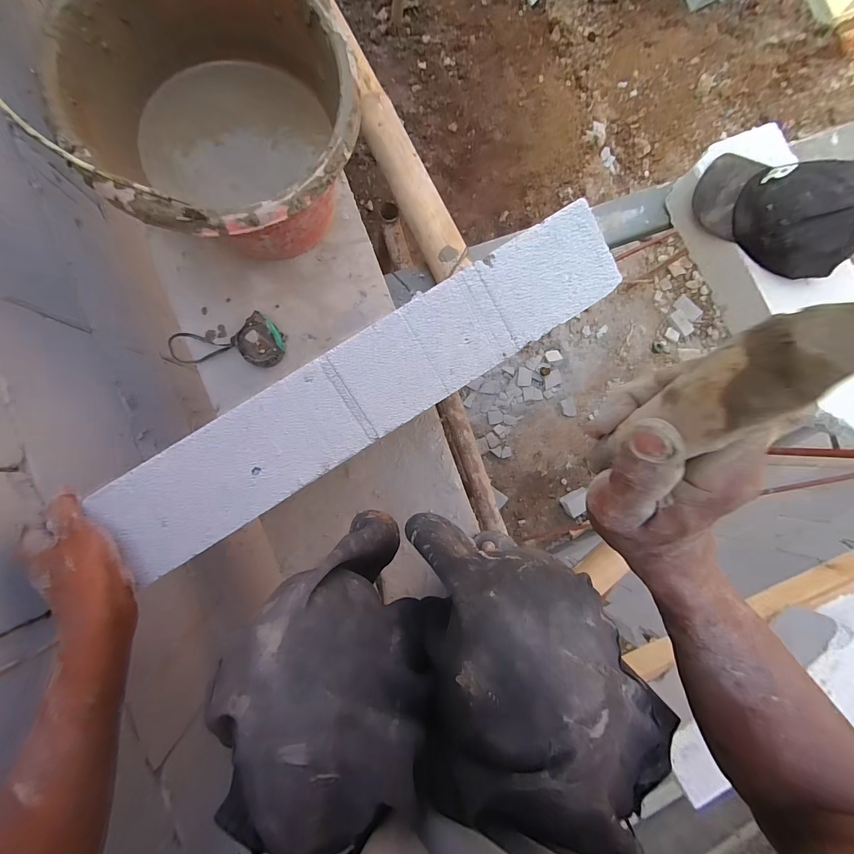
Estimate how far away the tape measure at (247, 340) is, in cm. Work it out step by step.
Edges: (168, 338), (285, 342)
Actual size ≈ 17.1 cm
Size in pixels = √((285 - 168)² + (342 - 338)²) = 117 px
Focal length ≈ 370 px
Depth = focal length · actual size / size in pixels = 370 · 17.1 / 117 = 54.1 cm
